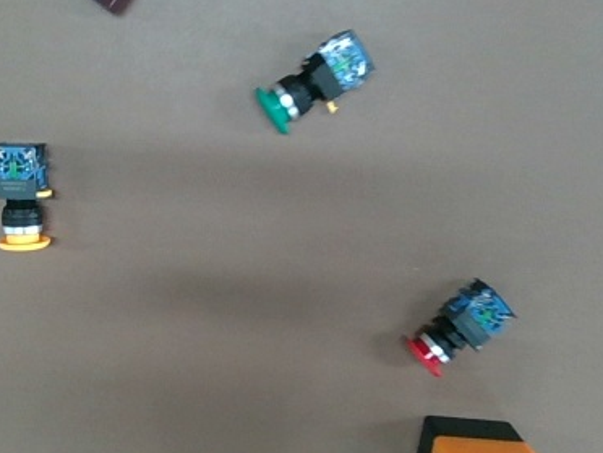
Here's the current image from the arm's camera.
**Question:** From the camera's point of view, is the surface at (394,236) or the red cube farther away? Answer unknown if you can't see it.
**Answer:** unknown

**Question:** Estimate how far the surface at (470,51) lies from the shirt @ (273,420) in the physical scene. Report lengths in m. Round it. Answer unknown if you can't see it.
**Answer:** unknown

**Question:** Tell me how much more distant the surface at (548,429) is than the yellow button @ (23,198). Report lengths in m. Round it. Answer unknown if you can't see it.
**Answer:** 0.12

